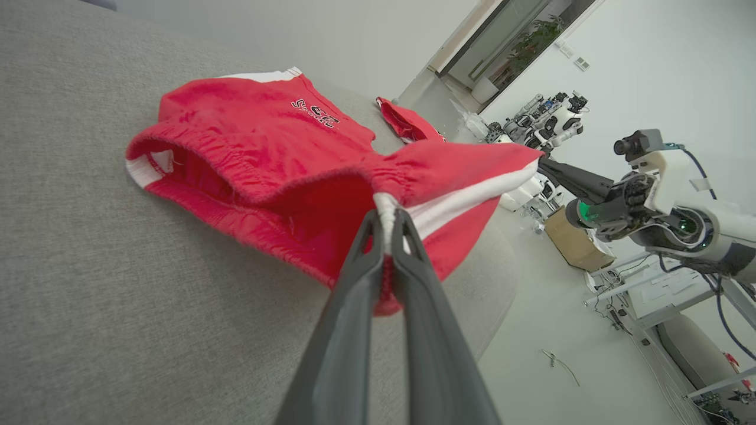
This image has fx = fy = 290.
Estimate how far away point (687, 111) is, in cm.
264.8
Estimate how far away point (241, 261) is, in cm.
18.9
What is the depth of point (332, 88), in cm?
48.8
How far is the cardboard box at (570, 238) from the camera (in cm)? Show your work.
Actual size ~ 59.0 cm
Edges: (548, 218), (602, 267)
Size in the image = sqrt((602 - 548)**2 + (267 - 218)**2) = 73 px
Depth = focal length * actual size / size in the image = 290 * 59.0 / 73 = 234.4 cm
